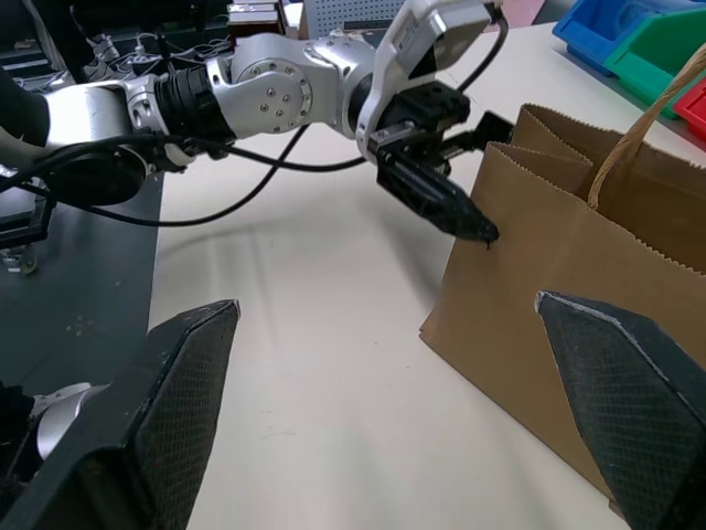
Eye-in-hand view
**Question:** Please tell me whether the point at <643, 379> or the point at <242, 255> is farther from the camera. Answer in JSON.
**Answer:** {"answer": "point at <242, 255>"}

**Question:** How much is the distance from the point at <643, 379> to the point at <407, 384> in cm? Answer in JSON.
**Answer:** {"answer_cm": 21.6}

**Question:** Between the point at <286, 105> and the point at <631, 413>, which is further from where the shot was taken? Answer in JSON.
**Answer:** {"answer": "point at <286, 105>"}

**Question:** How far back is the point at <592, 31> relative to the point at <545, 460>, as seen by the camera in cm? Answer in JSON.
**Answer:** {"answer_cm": 32.2}

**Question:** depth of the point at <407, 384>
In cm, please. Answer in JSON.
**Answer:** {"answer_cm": 27.5}

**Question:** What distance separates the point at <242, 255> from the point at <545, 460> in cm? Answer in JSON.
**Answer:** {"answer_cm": 25.8}

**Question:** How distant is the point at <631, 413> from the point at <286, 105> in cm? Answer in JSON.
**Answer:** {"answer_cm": 27.9}

